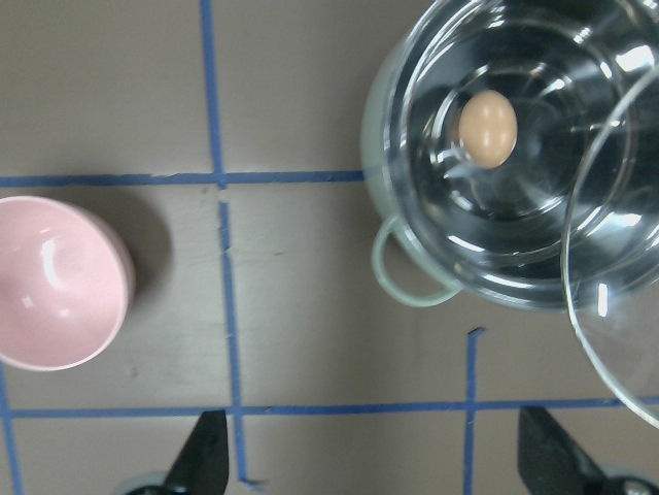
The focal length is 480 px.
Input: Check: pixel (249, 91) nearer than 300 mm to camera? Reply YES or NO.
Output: NO
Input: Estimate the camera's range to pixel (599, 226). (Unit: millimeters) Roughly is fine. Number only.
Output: 379
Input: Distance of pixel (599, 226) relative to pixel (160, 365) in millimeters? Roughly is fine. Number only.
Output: 422
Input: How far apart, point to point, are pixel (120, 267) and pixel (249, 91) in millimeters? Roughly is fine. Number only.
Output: 189
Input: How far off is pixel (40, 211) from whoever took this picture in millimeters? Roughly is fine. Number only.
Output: 414
